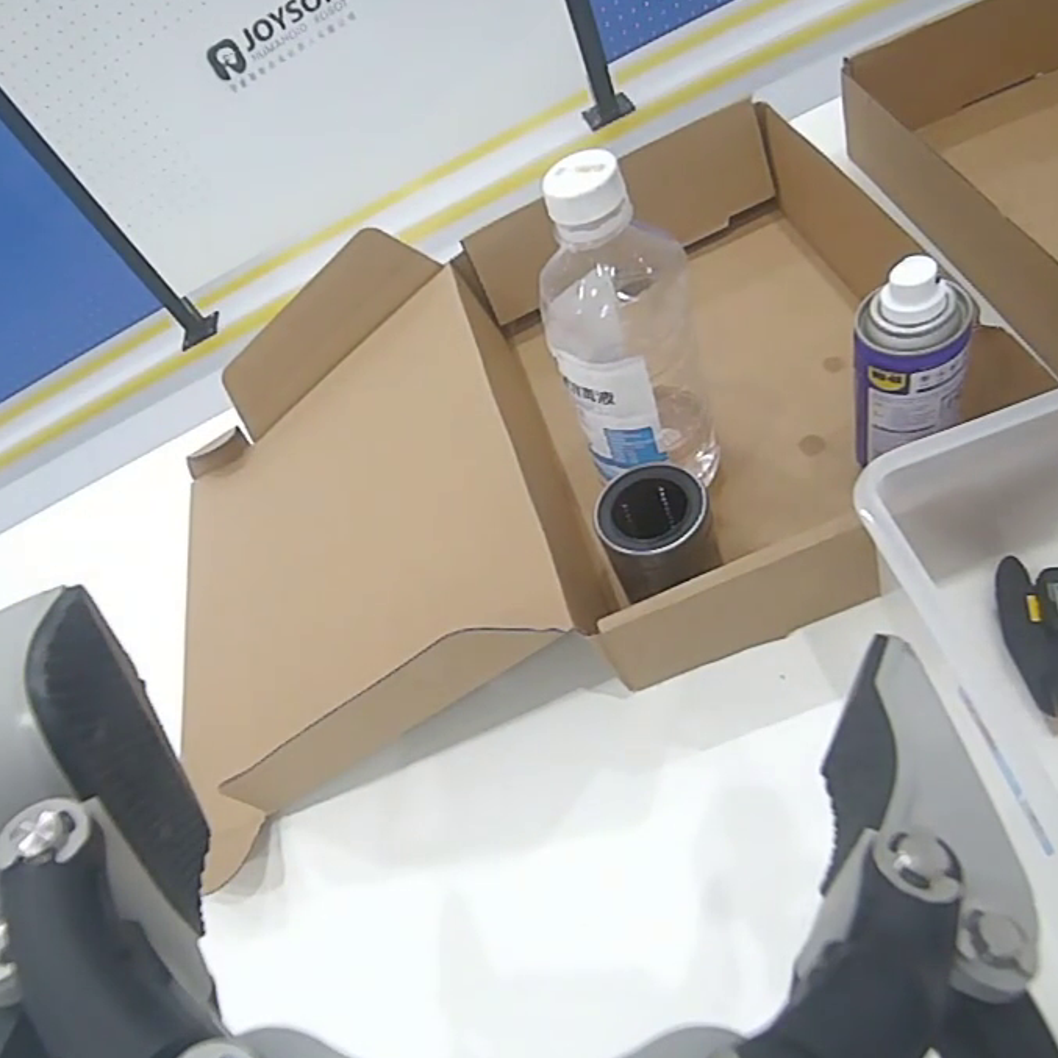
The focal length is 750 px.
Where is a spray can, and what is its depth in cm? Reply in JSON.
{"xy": [911, 364], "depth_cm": 29.4}
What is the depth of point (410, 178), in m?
2.327
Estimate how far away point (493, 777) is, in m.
0.376
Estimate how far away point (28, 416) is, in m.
2.752
